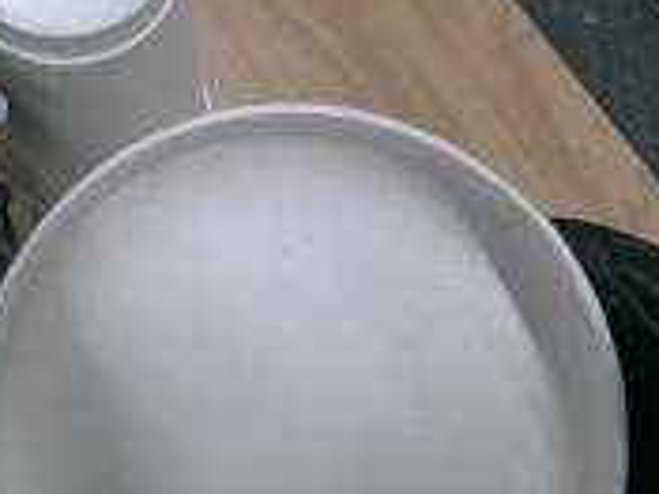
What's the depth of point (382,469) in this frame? 8.2 cm
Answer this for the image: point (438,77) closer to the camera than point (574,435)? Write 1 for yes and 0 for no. 0
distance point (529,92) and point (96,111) 33.9 cm
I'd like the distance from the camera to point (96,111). 24.2 cm
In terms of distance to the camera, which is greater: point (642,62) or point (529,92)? point (642,62)
